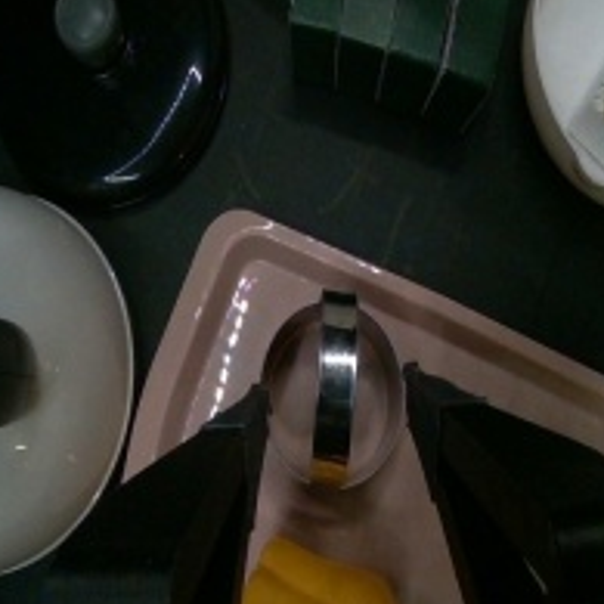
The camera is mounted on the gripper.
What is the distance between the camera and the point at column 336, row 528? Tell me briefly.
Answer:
The camera is 20.5 cm from the point at column 336, row 528.
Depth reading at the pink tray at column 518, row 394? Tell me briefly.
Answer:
Somewhere near 20.4 cm.
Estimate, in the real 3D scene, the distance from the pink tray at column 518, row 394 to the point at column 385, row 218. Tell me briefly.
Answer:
Best guess: 8.2 cm.
